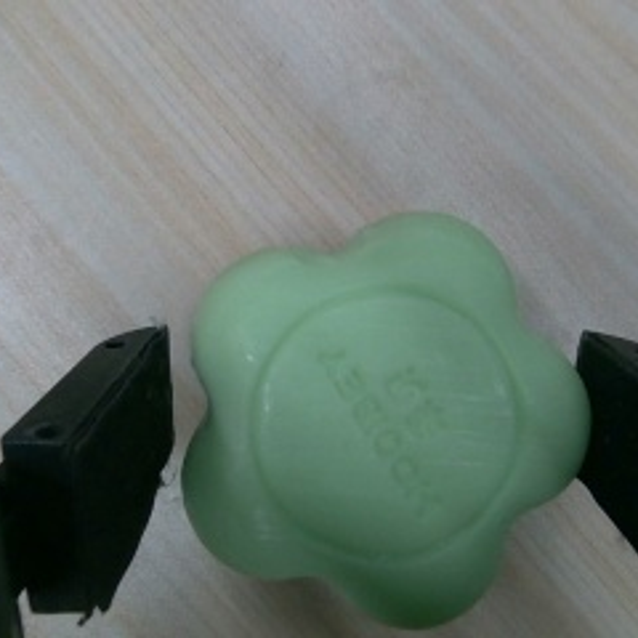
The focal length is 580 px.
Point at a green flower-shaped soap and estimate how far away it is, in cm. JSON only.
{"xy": [394, 431], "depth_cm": 8.3}
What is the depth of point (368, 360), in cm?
8.3
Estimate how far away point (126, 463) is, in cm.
7.6
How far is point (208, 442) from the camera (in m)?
0.083
